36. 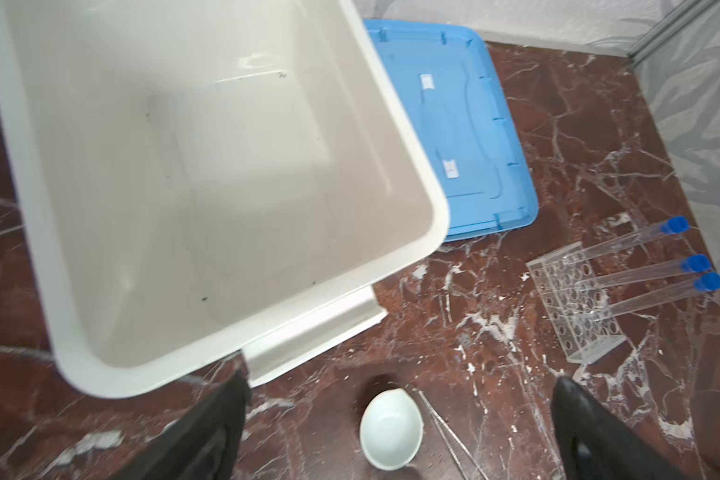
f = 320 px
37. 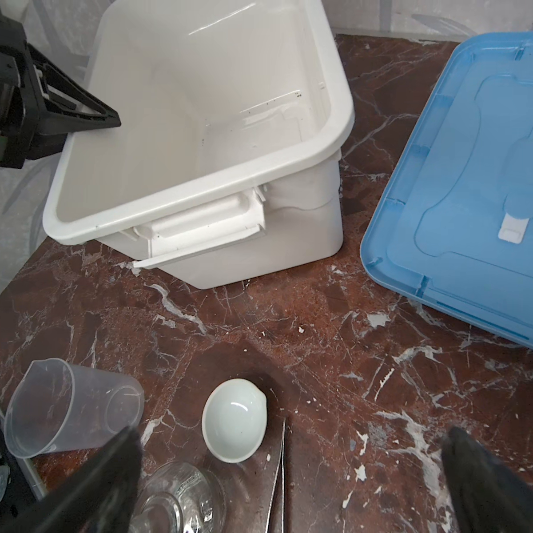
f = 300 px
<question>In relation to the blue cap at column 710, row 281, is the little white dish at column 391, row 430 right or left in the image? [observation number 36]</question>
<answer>left</answer>
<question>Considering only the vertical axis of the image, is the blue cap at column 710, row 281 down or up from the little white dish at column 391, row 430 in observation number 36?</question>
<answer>up</answer>
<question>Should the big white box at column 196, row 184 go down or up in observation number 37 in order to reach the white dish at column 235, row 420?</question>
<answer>down</answer>
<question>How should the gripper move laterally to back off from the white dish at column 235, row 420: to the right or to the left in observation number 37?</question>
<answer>right</answer>
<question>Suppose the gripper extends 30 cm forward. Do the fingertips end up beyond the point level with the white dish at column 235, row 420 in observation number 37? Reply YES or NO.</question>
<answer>YES</answer>
